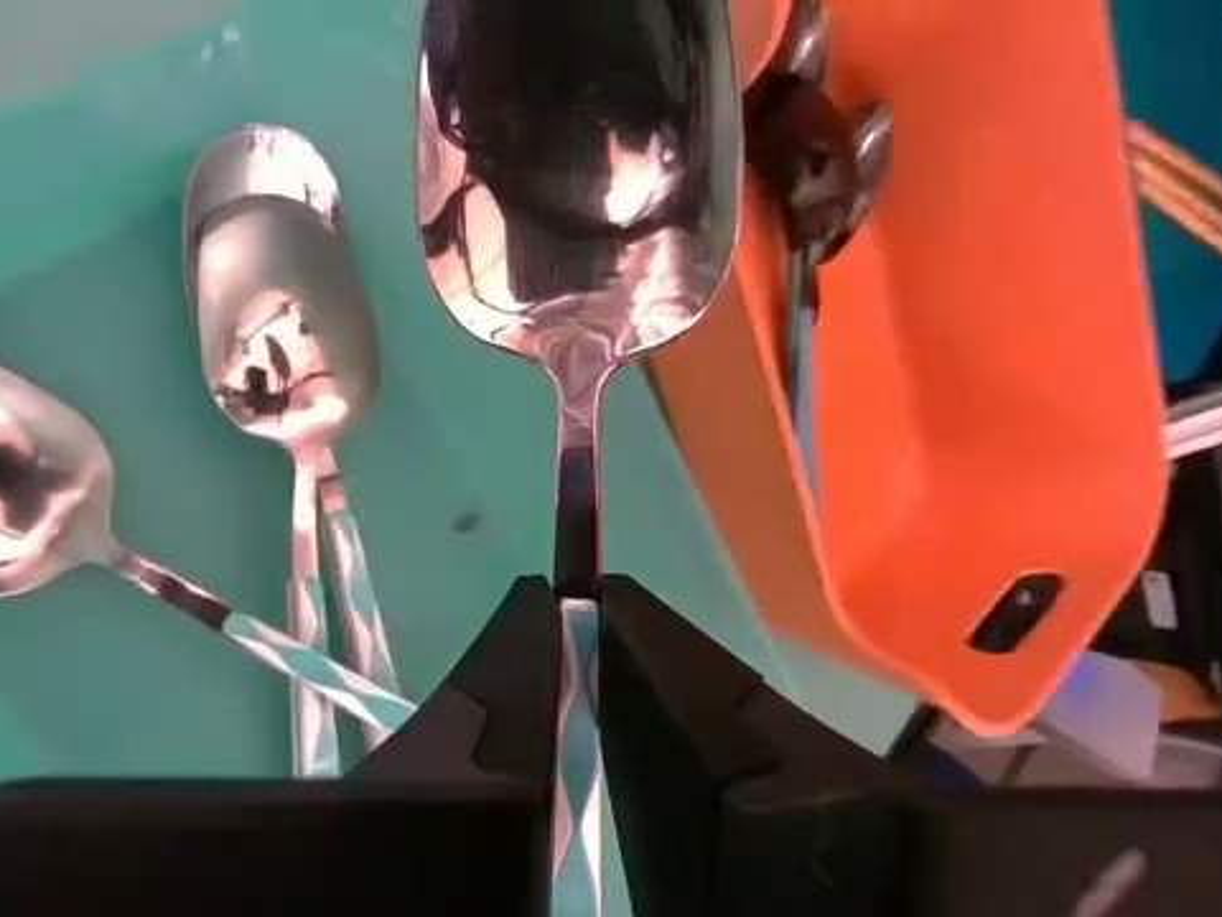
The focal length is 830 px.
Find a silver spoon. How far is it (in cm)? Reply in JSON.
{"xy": [273, 284], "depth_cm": 15.8}
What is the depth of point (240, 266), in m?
0.156
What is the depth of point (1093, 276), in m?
0.252
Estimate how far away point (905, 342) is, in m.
0.305
